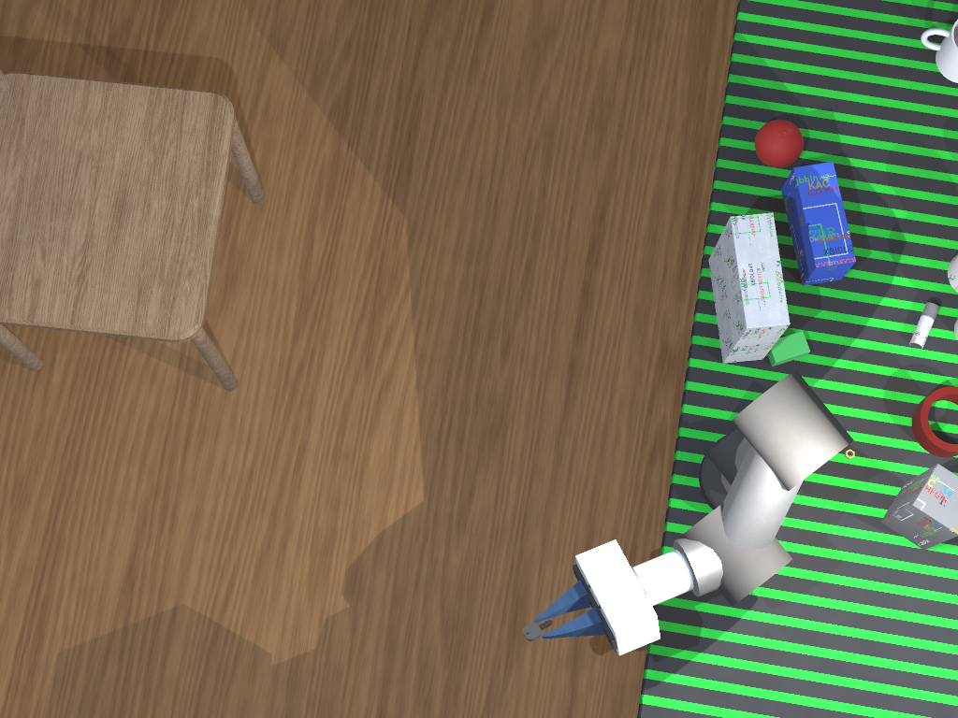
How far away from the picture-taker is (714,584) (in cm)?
202.0

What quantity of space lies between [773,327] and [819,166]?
311 mm

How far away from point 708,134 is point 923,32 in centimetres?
73.1

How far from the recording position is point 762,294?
7.209 ft

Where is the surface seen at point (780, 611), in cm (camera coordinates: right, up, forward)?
(44.2, -37.0, 230.4)

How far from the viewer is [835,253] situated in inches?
91.72

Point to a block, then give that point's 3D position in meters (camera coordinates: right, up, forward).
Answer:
(789, 349), at (0.466, 0.015, 2.367)

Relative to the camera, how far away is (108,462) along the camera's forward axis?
9.804 feet

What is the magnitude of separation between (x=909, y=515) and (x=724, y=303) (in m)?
0.405

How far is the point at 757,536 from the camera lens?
198.9 centimetres

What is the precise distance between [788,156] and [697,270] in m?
0.688

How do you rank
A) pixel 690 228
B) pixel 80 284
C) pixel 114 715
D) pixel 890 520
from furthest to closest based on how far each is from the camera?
pixel 690 228, pixel 114 715, pixel 80 284, pixel 890 520

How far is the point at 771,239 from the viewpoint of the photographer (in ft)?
7.271

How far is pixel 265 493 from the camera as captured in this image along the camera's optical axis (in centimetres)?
297.6

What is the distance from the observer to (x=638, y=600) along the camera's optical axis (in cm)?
199.1

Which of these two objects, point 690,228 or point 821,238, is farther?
point 690,228

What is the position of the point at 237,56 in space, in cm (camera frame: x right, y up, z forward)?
(-48.9, 61.2, 318.4)

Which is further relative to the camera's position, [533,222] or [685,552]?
[533,222]

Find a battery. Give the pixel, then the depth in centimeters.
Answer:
(924, 325), 238.5 centimeters
